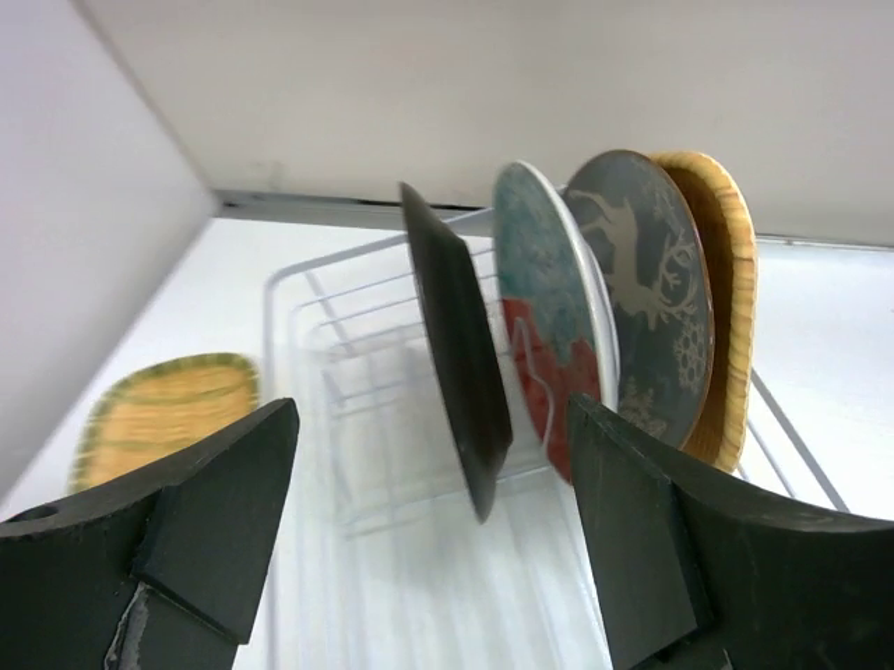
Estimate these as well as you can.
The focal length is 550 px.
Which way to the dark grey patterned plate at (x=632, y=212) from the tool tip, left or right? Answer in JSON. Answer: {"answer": "right"}
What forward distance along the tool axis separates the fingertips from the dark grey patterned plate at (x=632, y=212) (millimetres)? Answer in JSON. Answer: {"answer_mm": 193}
